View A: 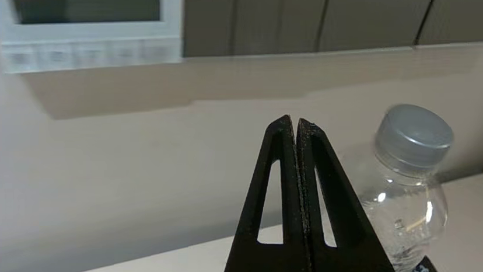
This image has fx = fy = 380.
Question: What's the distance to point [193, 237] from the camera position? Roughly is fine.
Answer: 35 centimetres

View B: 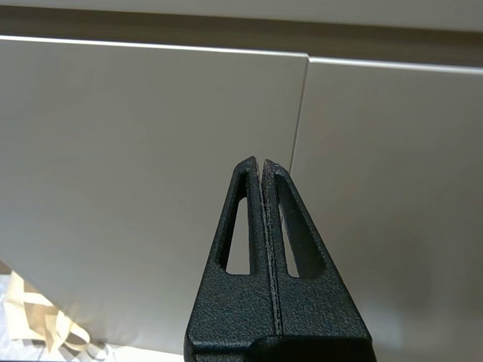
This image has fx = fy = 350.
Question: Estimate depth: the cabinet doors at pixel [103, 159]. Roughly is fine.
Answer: 37 centimetres

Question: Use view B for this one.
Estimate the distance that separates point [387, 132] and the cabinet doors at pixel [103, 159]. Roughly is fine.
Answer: 28 centimetres

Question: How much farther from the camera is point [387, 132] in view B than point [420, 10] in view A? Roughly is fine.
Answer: 4 centimetres

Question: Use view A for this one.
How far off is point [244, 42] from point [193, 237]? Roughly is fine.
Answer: 20 centimetres

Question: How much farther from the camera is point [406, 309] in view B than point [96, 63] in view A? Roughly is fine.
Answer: 34 centimetres

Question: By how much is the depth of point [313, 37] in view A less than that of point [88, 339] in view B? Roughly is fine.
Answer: 65 centimetres

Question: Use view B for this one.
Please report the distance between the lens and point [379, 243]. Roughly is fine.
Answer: 42 centimetres

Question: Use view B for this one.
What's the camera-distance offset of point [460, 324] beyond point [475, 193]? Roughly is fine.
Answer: 23 centimetres

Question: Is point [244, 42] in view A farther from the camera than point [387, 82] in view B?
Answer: No

